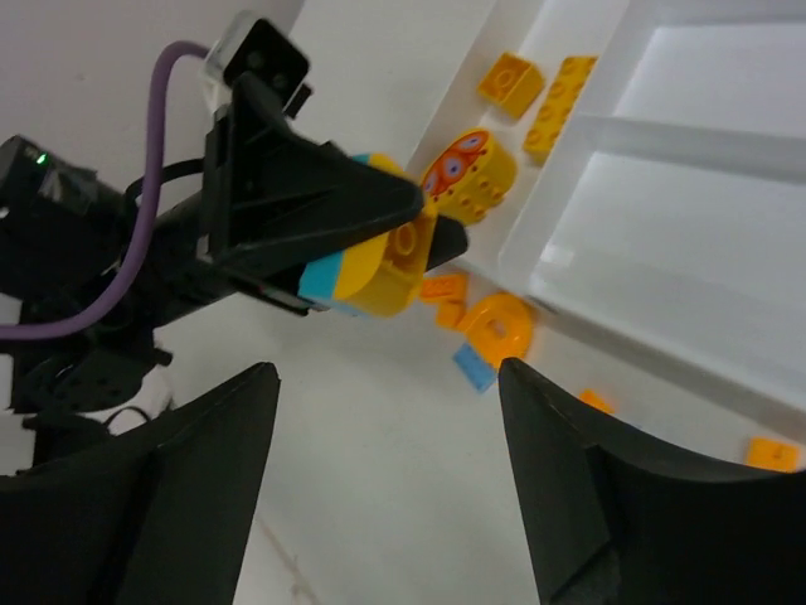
If the yellow brick at x=768, y=454 slid into the yellow-orange lego at x=513, y=82, which way would the yellow-orange lego at x=513, y=82 get knocked from the camera's view, left or right?
left
If you moved straight from the lens to each object at the same pace, which trip, to the yellow brick at x=768, y=454 or the yellow-orange lego at x=513, y=82, would be quicker?
the yellow brick
From the camera's view, which side of the yellow-orange lego at x=513, y=82 faces away from the yellow brick at x=768, y=454, right or left, so a sideways reach there won't hit the yellow brick at x=768, y=454?
left
If depth is the z coordinate along the optical axis, pointing away from the lens, is the depth of the yellow brick at x=768, y=454 higher than that of the yellow-orange lego at x=513, y=82?
no
